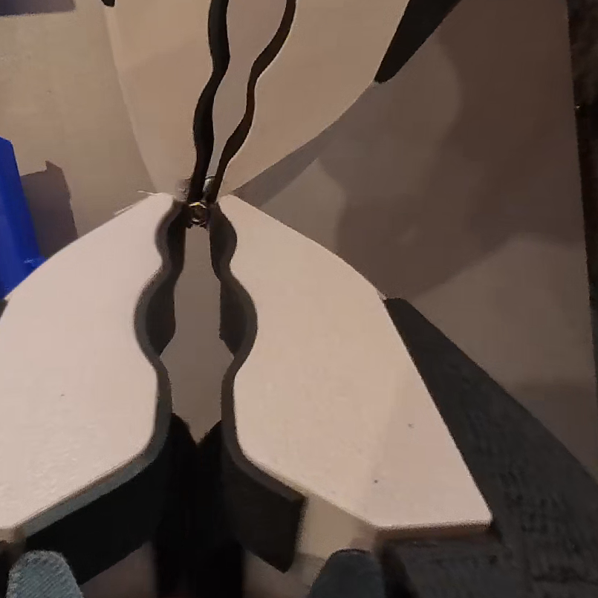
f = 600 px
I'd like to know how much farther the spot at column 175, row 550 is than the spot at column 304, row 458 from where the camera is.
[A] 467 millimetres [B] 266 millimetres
B
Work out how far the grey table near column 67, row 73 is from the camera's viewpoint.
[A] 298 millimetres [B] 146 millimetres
A
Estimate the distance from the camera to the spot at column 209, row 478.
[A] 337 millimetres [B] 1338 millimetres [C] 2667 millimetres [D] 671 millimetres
A
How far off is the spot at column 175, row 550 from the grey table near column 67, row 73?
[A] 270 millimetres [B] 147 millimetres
A
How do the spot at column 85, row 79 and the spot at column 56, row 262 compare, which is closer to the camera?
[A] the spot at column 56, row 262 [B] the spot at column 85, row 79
A
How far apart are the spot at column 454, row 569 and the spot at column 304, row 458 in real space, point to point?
18 millimetres.
